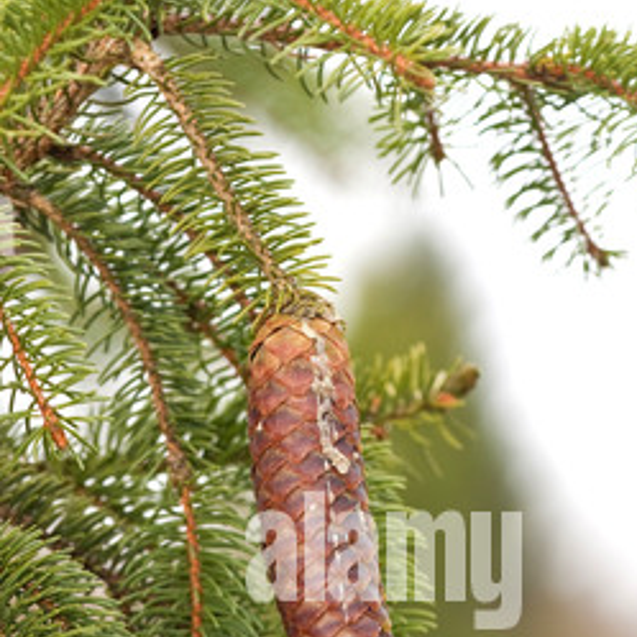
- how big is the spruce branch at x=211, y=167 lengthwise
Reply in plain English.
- around 7.4 centimetres
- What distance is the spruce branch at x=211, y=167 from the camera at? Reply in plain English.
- Roughly 51.7 centimetres.
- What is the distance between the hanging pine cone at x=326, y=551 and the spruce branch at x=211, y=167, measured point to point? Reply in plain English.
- approx 9.8 centimetres
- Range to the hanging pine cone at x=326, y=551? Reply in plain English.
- It's roughly 51.1 centimetres from the lens.
